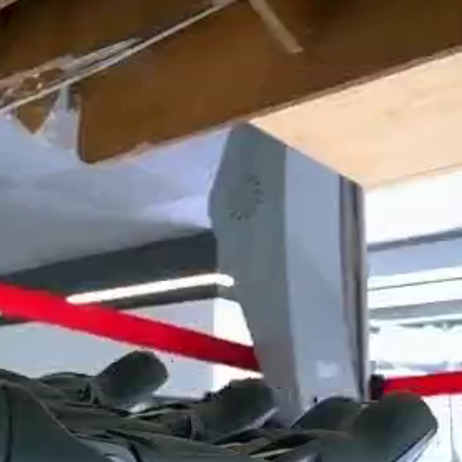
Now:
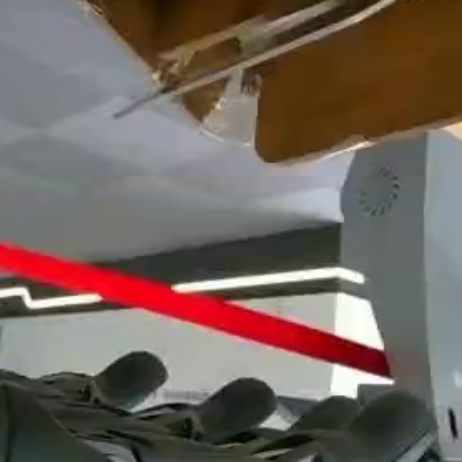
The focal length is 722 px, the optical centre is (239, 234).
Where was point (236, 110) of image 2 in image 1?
[63, 123]
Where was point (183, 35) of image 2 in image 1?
[14, 67]
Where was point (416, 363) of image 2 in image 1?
[282, 356]
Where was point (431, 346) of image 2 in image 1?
[295, 340]
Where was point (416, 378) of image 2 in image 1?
[282, 370]
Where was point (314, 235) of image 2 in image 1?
[187, 243]
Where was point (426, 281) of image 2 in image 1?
[289, 280]
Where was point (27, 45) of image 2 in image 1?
out of view
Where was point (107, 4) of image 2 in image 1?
out of view
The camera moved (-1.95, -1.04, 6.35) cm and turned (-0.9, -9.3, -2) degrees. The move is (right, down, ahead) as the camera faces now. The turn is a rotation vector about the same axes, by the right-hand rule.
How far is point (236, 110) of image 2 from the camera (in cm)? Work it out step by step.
Match in image 1: (63, 123)
Lens distortion: small
With the camera's turn undone = (63, 123) rotated by (0.9, 9.3, 2) degrees = (187, 110)
Parallax in x = 187 - 236 = -49 px
Pixels from centre = 187 - 239 = -52 px
Depth = (focal length * move right - pixels from centre * move ahead) / parallax = (722 * (-1.95) - (-52) * 6.35) / (-49) = (-1407.9 - (-330.2)) / (-49) = -1077.7 / (-49) = 22.0 cm
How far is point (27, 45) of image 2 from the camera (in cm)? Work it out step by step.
Match in image 1: out of view, so can't triangulate
Depth ≈ 209.4 cm
